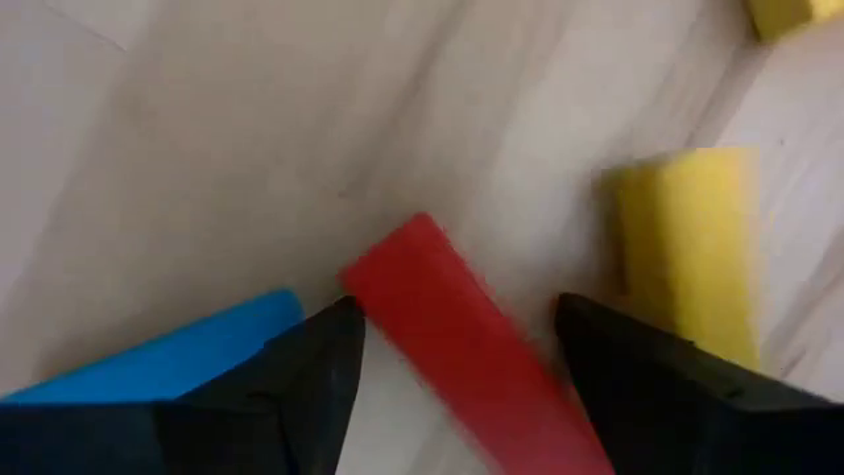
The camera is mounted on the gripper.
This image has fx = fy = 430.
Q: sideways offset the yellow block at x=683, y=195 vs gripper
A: Right 0.043 meters.
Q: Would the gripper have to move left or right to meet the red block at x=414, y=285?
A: Left.
